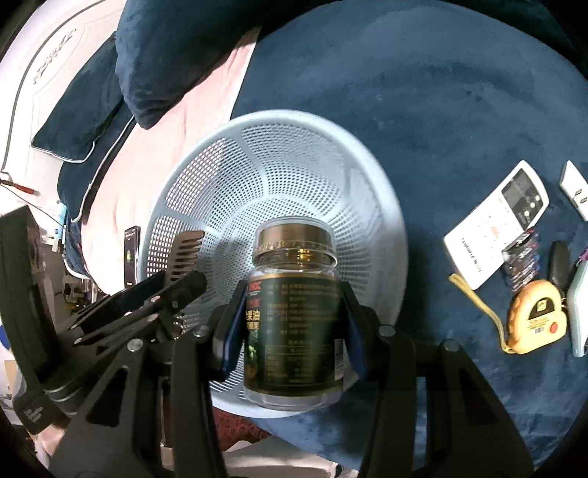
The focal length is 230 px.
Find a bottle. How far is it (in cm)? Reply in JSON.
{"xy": [293, 342], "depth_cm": 8.1}
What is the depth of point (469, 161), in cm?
16.1
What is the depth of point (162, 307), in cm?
11.5
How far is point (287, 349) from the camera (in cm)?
8.1
